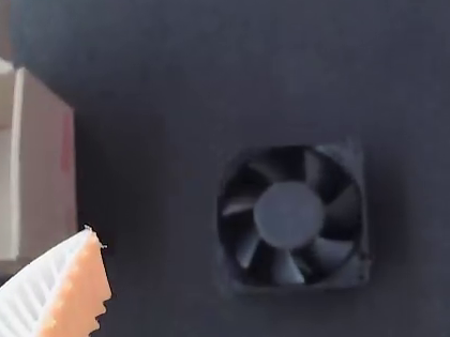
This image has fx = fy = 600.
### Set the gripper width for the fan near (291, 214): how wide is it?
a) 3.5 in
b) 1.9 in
a) 3.5 in

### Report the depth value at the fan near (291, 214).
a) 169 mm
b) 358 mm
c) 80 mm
b) 358 mm

